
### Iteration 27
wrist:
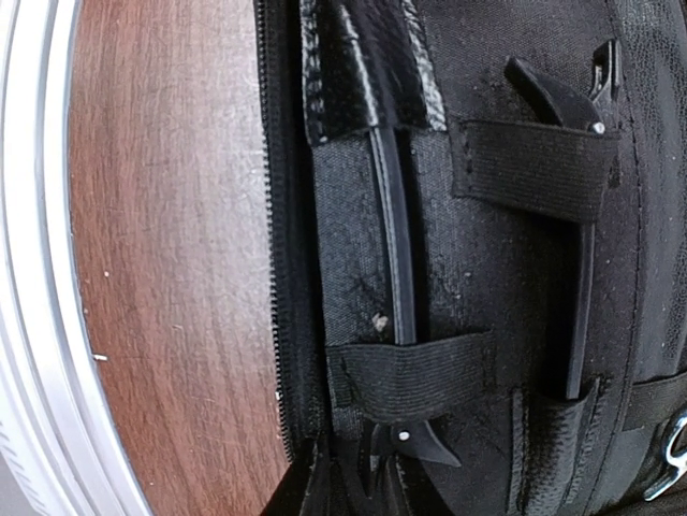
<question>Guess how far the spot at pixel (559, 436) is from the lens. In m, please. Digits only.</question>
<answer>0.078</answer>

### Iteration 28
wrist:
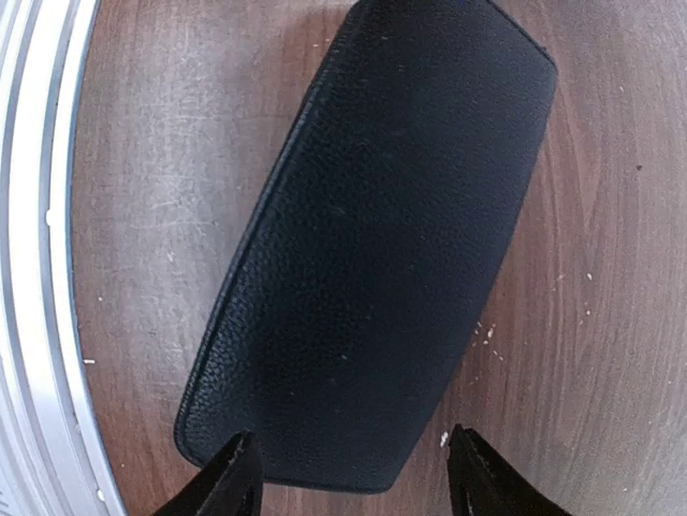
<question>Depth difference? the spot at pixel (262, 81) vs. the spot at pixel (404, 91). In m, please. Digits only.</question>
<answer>0.029</answer>
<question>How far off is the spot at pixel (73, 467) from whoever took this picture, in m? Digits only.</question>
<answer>0.140</answer>

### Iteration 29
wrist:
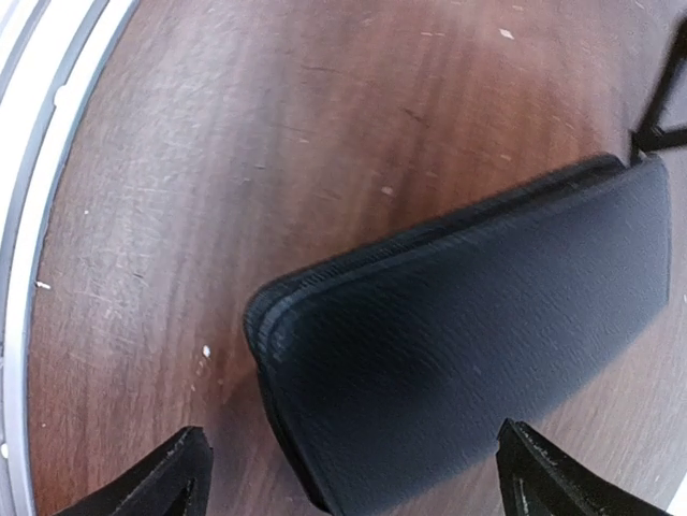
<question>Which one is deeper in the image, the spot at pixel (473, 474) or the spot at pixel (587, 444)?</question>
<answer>spot at pixel (587, 444)</answer>
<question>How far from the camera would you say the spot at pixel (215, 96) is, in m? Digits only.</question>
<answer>0.114</answer>
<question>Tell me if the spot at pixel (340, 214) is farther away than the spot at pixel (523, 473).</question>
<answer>yes</answer>

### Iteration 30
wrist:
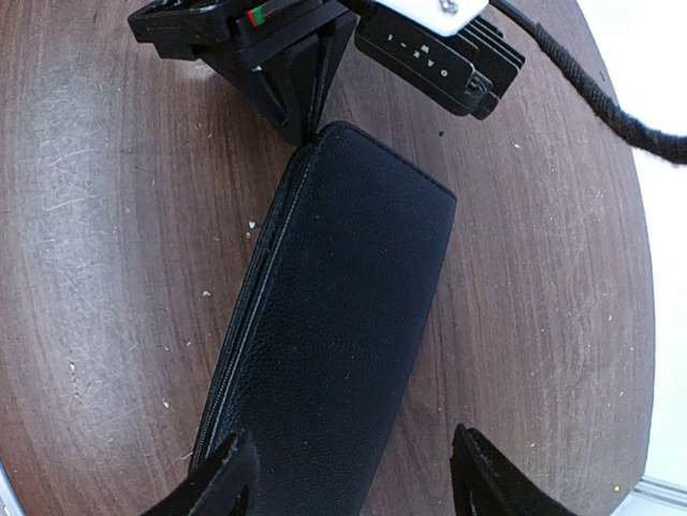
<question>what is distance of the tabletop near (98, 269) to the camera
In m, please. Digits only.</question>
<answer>0.157</answer>
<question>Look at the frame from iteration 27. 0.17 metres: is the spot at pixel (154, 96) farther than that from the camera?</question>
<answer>no</answer>
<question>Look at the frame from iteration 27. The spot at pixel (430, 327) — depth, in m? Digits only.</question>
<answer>0.082</answer>
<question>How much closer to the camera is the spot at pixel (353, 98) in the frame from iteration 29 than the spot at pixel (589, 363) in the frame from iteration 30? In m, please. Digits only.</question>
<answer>0.179</answer>
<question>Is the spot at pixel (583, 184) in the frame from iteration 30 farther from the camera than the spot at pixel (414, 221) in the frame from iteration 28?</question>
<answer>yes</answer>
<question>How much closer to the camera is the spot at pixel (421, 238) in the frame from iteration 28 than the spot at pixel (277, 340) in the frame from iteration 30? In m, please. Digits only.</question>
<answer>0.034</answer>
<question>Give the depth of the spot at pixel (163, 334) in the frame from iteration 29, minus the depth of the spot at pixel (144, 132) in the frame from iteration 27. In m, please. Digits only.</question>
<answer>0.028</answer>
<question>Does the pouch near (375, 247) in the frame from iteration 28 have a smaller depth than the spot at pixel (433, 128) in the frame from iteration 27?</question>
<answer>no</answer>
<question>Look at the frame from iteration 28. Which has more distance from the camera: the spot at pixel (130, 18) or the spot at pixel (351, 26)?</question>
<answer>spot at pixel (130, 18)</answer>
